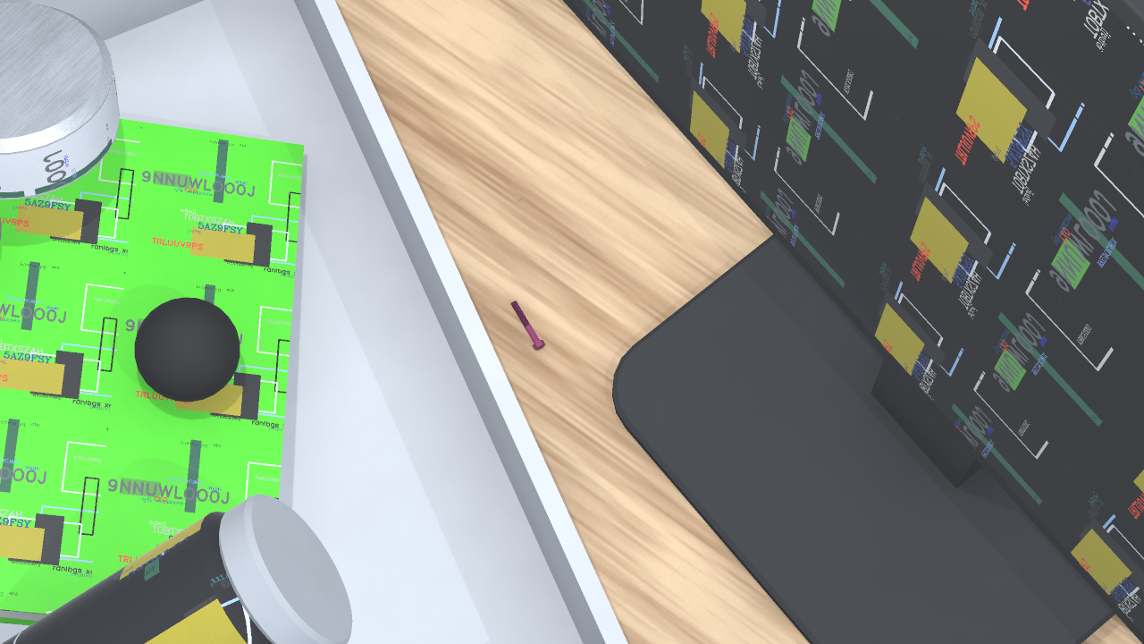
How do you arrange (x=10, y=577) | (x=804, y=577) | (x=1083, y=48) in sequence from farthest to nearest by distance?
(x=804, y=577), (x=10, y=577), (x=1083, y=48)

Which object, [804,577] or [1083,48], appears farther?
[804,577]

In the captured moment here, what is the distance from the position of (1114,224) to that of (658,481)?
0.38 metres

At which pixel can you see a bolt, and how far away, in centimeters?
(528, 326), 104.6 centimeters

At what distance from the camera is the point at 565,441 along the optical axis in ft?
3.39

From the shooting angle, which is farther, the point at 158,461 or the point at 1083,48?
the point at 158,461

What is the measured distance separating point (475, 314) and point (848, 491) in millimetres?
195

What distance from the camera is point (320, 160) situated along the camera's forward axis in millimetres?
1072

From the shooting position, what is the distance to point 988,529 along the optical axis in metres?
1.01

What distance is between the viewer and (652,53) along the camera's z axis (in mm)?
935

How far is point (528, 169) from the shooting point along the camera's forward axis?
107.2 centimetres

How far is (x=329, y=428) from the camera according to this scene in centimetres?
103.3

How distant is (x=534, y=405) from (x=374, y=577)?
10.3 centimetres

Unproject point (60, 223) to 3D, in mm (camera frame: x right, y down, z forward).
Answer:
(-217, -42, 1010)

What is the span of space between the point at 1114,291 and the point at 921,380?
217 mm

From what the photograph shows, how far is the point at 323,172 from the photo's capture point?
1.07 metres

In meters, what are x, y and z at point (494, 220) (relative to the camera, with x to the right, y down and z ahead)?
(-0.035, -0.045, 1.065)

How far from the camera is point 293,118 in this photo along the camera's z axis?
3.537ft
